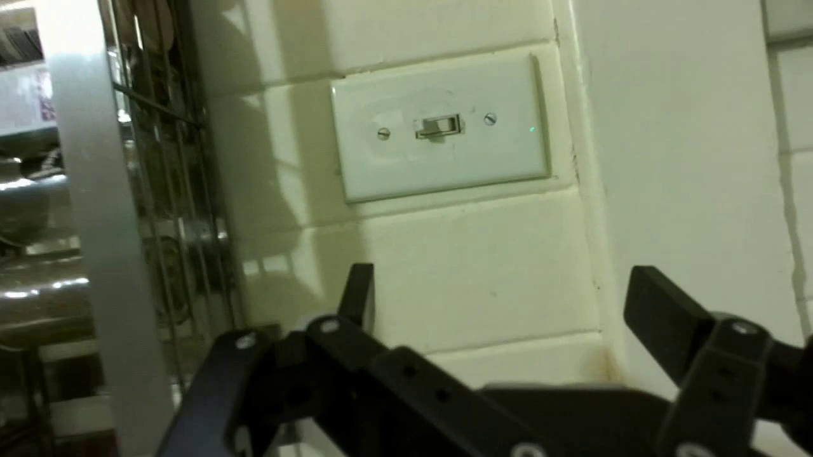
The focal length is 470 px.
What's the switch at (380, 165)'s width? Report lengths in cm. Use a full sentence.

The switch at (380, 165) is roughly 7.4 cm across.

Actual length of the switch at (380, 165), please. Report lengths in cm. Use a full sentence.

Measured along its longest side, the switch at (380, 165) is about 11.9 cm.

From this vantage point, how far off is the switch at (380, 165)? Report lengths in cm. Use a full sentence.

The switch at (380, 165) has a depth from the camera of 26.5 cm.

